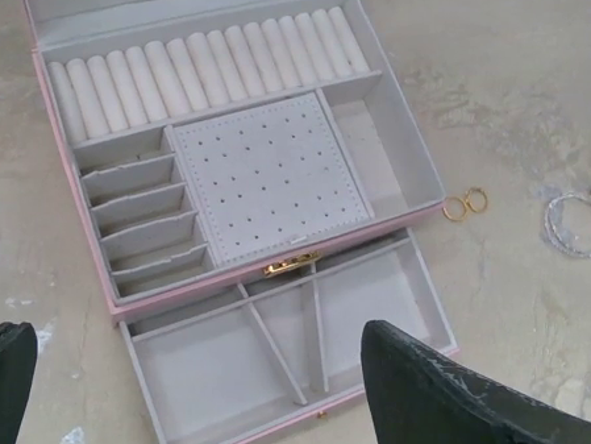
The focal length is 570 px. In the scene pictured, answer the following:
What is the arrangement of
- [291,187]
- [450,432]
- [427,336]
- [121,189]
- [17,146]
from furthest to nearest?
1. [427,336]
2. [17,146]
3. [291,187]
4. [121,189]
5. [450,432]

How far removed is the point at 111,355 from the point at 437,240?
0.269 meters

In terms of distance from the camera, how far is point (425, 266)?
18.11 inches

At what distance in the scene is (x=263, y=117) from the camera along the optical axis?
0.373 m

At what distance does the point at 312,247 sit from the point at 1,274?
0.211 meters

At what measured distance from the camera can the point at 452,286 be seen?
464 millimetres

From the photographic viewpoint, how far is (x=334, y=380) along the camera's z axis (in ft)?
1.349

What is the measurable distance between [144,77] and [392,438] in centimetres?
30.1

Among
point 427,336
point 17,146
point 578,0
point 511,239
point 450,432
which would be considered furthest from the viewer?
point 578,0

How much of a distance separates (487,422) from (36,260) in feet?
1.164

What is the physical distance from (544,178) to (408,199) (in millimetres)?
170

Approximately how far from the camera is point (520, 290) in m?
0.481

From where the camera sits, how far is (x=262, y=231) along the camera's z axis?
348 millimetres

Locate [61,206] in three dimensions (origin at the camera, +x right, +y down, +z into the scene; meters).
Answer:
(-0.168, -0.011, 0.387)

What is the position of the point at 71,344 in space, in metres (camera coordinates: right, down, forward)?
(-0.151, 0.083, 0.364)

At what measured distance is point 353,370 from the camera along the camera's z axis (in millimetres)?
417

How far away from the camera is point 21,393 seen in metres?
0.129

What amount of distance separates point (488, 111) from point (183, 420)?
369 millimetres

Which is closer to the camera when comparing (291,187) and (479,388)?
(479,388)

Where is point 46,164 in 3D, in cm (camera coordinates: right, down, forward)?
(-18.1, -4.2, 39.3)

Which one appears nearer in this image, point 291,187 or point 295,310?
point 291,187

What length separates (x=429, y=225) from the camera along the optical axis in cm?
47.4

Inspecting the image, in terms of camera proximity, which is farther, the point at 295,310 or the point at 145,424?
the point at 295,310
